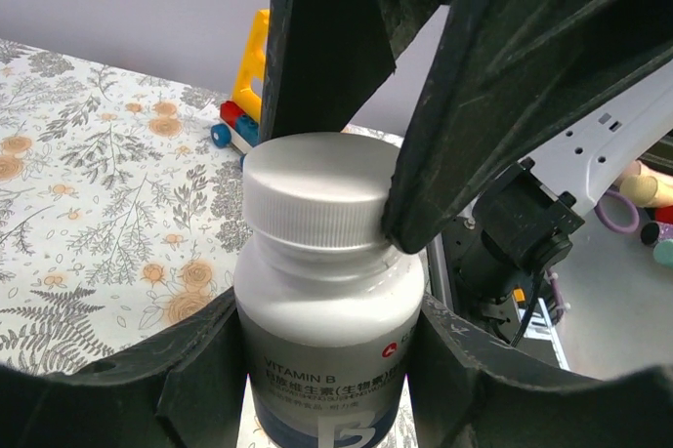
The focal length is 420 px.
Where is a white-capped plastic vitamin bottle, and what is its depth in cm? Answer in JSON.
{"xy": [326, 285], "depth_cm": 9.2}
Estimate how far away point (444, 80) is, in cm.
7.2
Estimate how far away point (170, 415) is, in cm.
7.1
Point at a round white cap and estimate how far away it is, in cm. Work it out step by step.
Position in the image: (315, 175)
Endpoints: (244, 188), (388, 192)
Span in the image = √((388 − 244)² + (192 − 188)²) = 144 px
Actual span ≈ 3.0 cm
Depth = focal length × actual span / span in the image = 420 × 3.0 / 144 = 8.8 cm
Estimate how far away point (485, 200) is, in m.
0.390
